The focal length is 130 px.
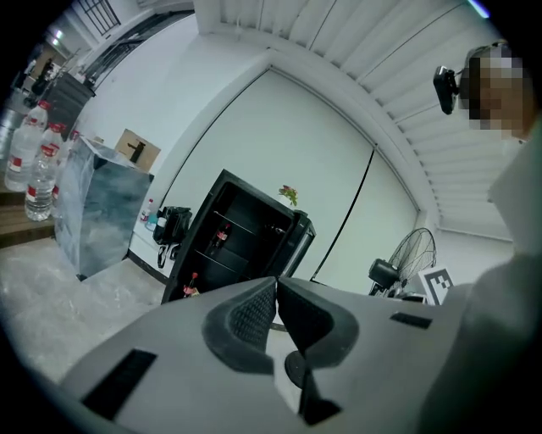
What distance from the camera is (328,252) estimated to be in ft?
4.437

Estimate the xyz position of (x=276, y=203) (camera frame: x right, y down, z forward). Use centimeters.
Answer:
(1.5, -5.2, 51.7)

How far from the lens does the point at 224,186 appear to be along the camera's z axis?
49.0cm

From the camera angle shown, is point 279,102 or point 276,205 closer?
point 276,205

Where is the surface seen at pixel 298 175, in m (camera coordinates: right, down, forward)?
(0.252, -0.393, 1.211)

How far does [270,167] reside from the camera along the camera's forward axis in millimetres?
1153

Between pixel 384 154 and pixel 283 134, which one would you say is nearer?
pixel 283 134

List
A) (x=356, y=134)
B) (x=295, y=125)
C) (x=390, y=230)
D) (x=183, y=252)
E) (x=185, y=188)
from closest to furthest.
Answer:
(x=183, y=252), (x=185, y=188), (x=295, y=125), (x=356, y=134), (x=390, y=230)

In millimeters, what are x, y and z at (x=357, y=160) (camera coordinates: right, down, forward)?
(1062, -692, 1355)

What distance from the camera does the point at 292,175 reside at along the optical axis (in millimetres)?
1199

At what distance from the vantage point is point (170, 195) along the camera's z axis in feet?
3.319

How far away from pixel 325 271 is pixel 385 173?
5.491ft

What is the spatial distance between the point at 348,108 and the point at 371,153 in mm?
666

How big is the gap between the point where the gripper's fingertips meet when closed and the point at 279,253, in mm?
397

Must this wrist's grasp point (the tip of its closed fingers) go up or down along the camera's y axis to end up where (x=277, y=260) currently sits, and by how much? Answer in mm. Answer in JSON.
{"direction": "down", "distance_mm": 125}

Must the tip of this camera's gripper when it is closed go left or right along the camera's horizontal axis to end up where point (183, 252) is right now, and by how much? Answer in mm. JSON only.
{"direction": "left", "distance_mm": 374}

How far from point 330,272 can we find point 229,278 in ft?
3.901

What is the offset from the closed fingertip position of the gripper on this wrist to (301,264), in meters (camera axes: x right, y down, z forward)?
(0.291, 0.470, 1.183)

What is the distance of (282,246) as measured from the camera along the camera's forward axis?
1.711 ft

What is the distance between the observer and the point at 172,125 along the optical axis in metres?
0.775

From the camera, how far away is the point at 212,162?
1.058 m

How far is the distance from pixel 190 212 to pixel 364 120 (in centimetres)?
226.1

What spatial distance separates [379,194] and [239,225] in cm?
187.8

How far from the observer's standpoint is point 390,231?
1576 millimetres

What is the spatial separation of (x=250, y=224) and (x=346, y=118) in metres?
1.794

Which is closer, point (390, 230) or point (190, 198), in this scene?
point (190, 198)

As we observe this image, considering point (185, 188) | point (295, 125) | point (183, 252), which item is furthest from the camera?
point (295, 125)
